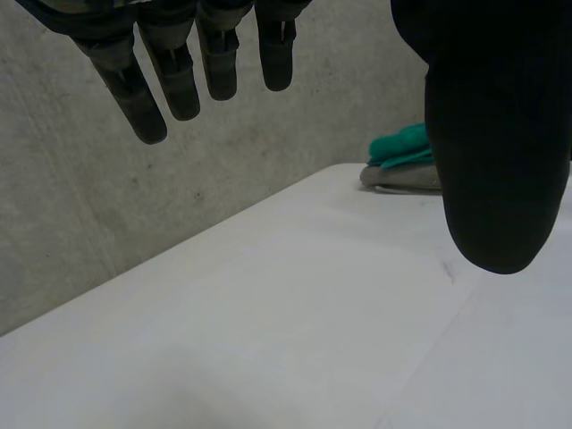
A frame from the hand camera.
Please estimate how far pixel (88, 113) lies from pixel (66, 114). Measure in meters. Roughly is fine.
~0.03 meters.
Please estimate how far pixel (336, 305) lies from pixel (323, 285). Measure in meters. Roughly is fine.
~0.05 meters.
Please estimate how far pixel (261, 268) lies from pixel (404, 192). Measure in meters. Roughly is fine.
~0.32 meters.
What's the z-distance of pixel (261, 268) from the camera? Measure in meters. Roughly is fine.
~0.53 meters.
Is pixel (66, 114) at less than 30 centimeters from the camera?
No.
